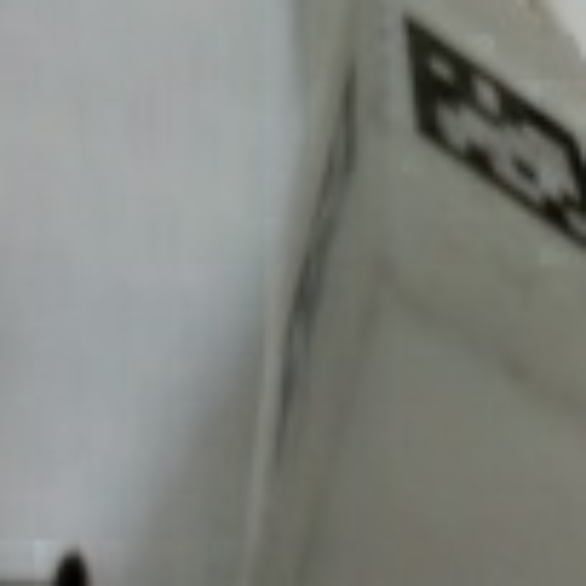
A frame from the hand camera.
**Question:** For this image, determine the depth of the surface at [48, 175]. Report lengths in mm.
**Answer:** Around 154 millimeters.

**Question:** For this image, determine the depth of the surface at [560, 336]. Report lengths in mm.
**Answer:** Around 63 millimeters.

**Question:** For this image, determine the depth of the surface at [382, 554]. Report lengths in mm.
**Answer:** Around 60 millimeters.

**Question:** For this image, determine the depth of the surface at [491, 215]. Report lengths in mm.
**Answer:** Around 71 millimeters.

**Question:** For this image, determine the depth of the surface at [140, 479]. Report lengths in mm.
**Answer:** Around 164 millimeters.

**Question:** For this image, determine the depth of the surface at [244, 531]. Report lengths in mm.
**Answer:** Around 167 millimeters.

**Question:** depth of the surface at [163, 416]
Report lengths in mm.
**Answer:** Around 162 millimeters.

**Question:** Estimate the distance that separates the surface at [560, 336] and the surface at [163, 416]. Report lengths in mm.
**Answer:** Around 108 millimeters.

